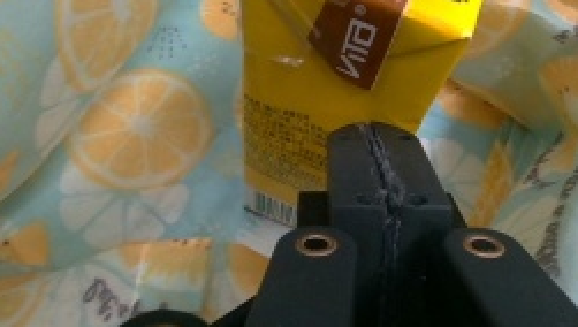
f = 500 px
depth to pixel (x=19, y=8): 10.0 cm
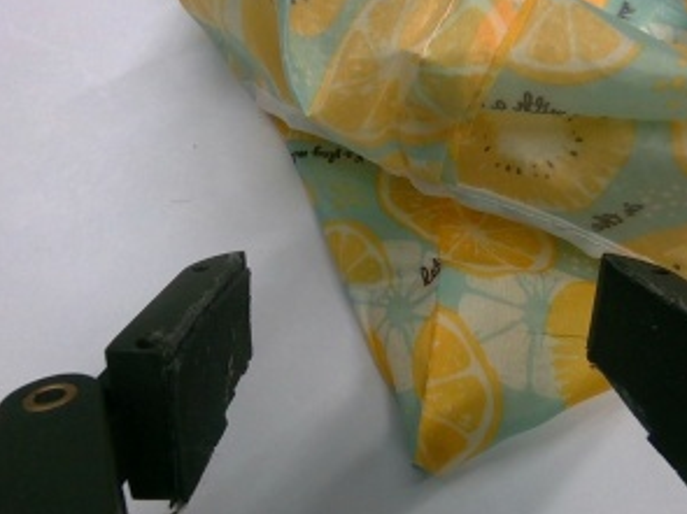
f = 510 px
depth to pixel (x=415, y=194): 16.0 cm
